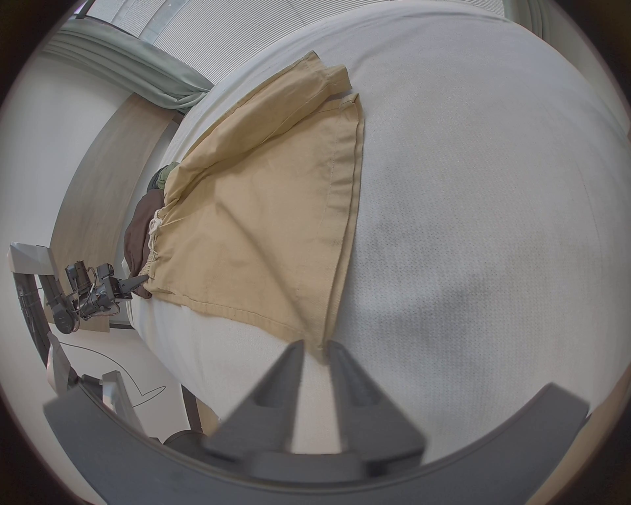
the spot at (333, 175) range from camera ... 6 inches
distance between the spot at (191, 274) and the spot at (244, 127) ... 8 inches
farther one between the spot at (198, 320) and the spot at (198, 218) ... The spot at (198, 218)
camera depth of the spot at (207, 340) ... 7 inches
camera-to-spot at (191, 300) distance ... 8 inches
d_depth(the spot at (191, 274), the spot at (244, 127)) ... 2 inches
estimated 3D distance, the spot at (198, 320) to the spot at (333, 175) ... 10 inches
